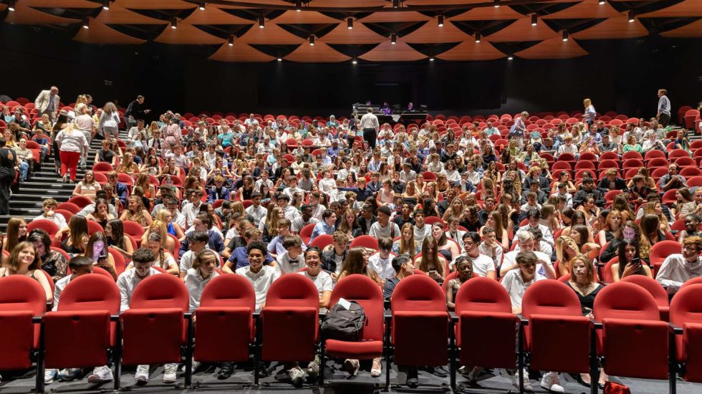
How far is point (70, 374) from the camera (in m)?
4.285
